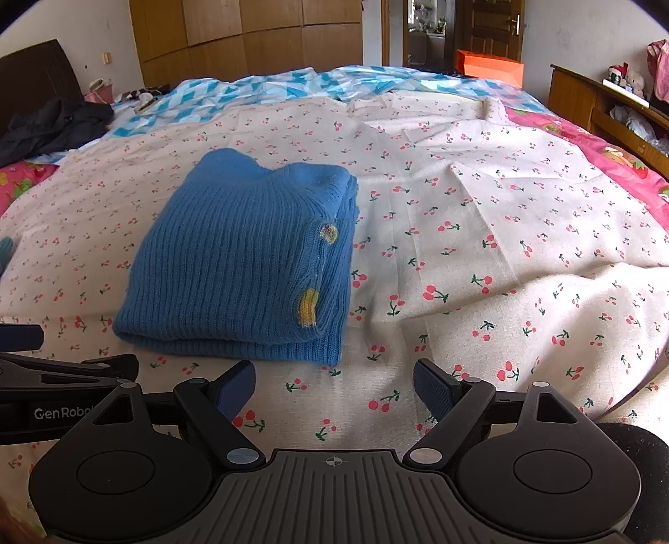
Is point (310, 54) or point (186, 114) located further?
point (310, 54)

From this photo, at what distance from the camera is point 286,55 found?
1.768m

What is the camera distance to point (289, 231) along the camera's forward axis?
7.79 inches

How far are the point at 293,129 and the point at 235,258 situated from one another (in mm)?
363

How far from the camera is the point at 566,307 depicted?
198mm

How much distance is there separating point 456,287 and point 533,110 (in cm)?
78.0

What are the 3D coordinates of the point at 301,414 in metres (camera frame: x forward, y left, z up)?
(0.168, 0.019, -0.072)

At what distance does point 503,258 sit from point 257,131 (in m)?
0.442

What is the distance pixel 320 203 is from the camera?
220 mm

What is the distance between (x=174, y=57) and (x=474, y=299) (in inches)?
101.10

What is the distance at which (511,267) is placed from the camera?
210 mm

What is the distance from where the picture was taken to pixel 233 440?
0.199ft

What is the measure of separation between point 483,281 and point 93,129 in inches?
42.83

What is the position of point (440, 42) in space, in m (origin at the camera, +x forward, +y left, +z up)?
(3.445, -1.613, 3.760)

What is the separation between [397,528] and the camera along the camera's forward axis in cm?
3.8

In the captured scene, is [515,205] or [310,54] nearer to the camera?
[515,205]

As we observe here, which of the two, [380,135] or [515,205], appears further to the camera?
[380,135]

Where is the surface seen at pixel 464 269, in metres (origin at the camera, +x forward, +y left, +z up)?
(0.218, -0.096, 0.015)

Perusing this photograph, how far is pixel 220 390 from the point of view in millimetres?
91

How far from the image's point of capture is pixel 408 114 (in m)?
0.493

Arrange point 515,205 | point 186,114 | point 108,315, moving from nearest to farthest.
1. point 108,315
2. point 515,205
3. point 186,114

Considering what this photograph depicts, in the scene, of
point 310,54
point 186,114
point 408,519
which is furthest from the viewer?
point 310,54

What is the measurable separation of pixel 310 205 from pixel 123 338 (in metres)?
0.174
